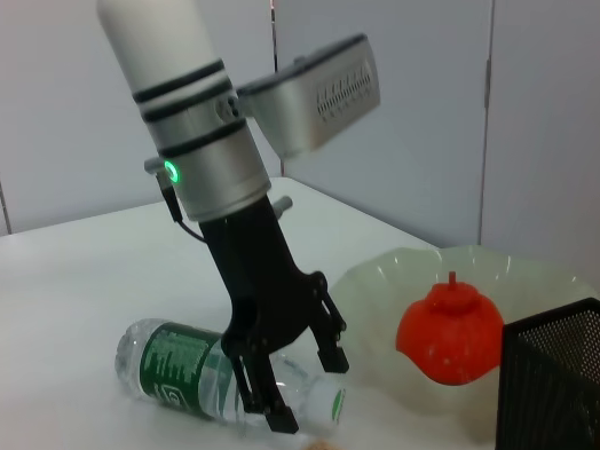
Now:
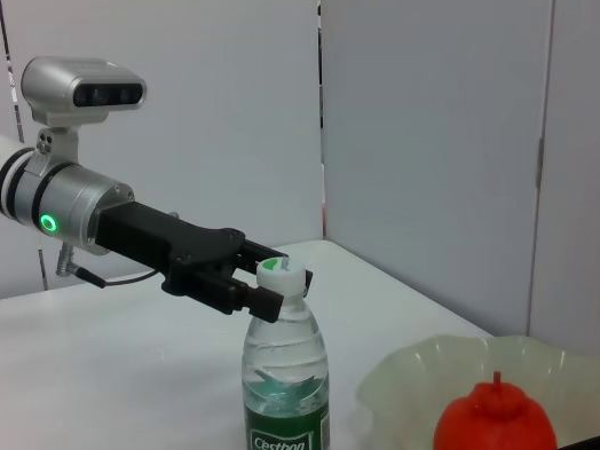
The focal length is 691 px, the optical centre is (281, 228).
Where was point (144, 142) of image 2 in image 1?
[100, 82]
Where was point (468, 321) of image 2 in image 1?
[422, 241]
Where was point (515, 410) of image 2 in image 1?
[469, 305]
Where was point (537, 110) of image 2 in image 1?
[483, 34]
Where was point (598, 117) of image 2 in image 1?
[539, 36]
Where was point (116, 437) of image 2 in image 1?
[97, 358]
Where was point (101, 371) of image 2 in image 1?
[75, 302]
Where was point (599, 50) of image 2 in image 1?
out of view
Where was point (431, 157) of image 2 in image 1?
[383, 87]
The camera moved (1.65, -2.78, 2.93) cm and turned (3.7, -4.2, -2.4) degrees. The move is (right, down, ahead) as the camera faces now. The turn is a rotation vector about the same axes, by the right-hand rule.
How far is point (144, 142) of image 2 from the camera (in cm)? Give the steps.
Match in image 1: (100, 82)
Lens distortion: small
Without the rotation = (100, 82) rotated by (-3.7, 4.2, 2.4) degrees = (160, 124)
Shift in y = 124 - 142 = -18 px
Pixels from centre = 124 - 228 = -104 px
Depth = (focal length × move down - pixels from centre × move ahead) / shift = (691 × (-2.78) - (-104) × 2.93) / (-18) = (-1920.98 - (-304.72)) / (-18) = -1616.26 / (-18) = 89.8 cm
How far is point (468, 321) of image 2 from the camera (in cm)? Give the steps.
Match in image 1: (422, 241)
Lens distortion: small
Without the rotation = (422, 241) rotated by (-3.7, 4.2, 2.4) degrees = (475, 294)
Shift in y = 294 - 321 = -27 px
Pixels from centre = 294 - 228 = 66 px
Depth = (focal length × move down - pixels from centre × move ahead) / shift = (691 × (-2.78) - 66 × 2.93) / (-27) = (-1920.98 - 193.38) / (-27) = -2114.36 / (-27) = 78.3 cm
